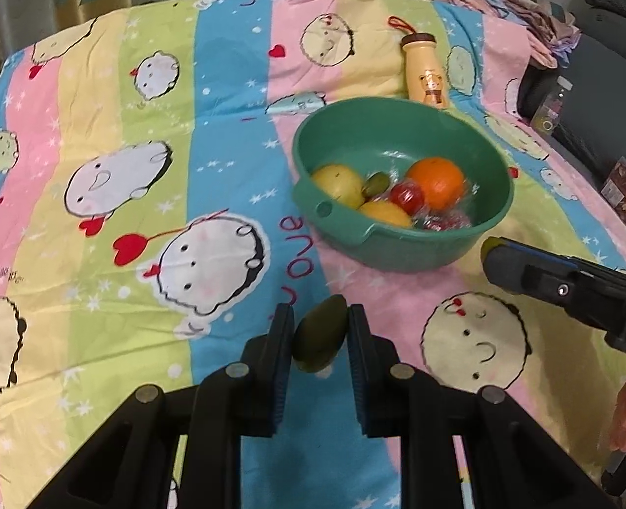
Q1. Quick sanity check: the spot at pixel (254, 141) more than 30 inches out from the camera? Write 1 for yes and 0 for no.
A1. 0

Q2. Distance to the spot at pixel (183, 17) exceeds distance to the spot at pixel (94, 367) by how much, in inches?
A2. 5.7 inches

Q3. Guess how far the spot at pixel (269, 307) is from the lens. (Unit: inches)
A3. 9.2 inches

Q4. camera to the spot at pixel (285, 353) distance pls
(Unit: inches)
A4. 3.8 inches

